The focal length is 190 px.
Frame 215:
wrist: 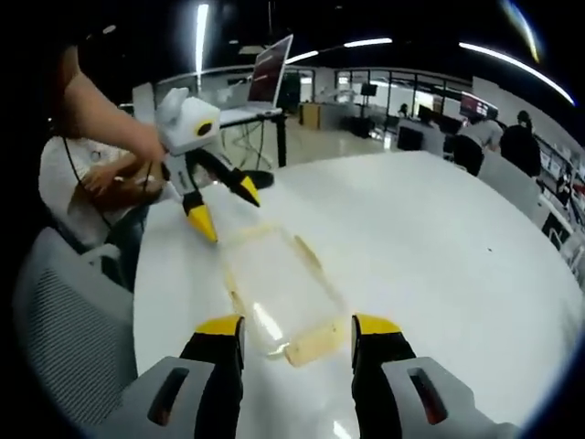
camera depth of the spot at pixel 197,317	18.1 centimetres
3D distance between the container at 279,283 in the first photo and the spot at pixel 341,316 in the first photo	8.2 centimetres
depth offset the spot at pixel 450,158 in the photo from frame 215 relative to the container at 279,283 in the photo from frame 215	257.4 centimetres
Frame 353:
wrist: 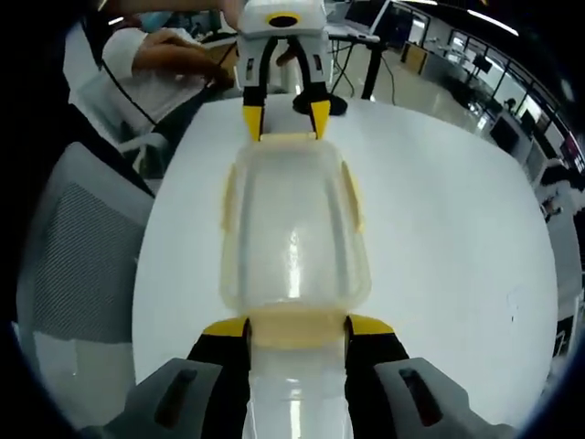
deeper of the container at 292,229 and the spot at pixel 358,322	the container at 292,229
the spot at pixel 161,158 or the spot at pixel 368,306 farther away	the spot at pixel 161,158
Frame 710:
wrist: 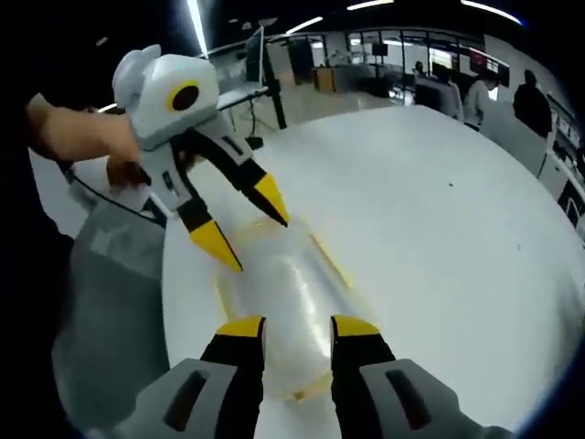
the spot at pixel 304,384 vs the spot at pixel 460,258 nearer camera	the spot at pixel 304,384
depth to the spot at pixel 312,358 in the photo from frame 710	17.6 centimetres
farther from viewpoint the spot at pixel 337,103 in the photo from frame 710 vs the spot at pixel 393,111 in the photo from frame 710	the spot at pixel 337,103 in the photo from frame 710
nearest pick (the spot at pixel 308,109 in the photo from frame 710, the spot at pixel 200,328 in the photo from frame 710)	the spot at pixel 200,328 in the photo from frame 710
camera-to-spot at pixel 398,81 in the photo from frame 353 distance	209.9 centimetres
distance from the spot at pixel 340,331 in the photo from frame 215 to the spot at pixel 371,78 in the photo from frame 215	560.6 centimetres
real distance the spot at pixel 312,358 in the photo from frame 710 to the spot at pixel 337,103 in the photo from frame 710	387.8 centimetres
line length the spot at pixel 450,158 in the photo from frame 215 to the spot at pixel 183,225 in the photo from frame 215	434.1 centimetres
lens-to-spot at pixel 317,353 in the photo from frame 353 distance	15.6 centimetres
